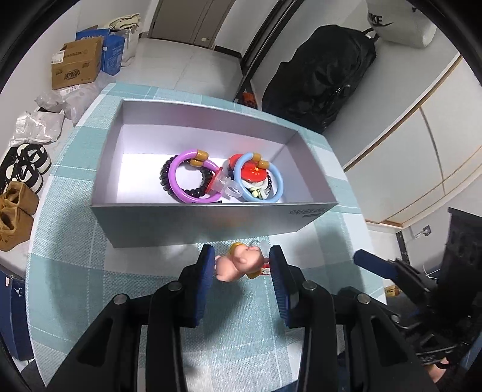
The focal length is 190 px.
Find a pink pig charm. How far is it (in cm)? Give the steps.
Position in the image: (238, 262)
Edges: (236, 242), (243, 276)
Size in the image = sqrt((243 - 236)^2 + (276 - 242)^2) = 35 px
True size ≈ 2.3 cm
Distance = focal length * true size / size in the image = 190 * 2.3 / 35 = 12.5 cm
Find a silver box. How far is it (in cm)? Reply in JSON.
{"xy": [199, 223], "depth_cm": 11.0}
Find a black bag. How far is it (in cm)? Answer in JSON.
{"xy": [319, 78], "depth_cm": 37.4}
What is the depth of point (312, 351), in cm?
4.2
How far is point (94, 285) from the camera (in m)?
0.093
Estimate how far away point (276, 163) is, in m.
0.224
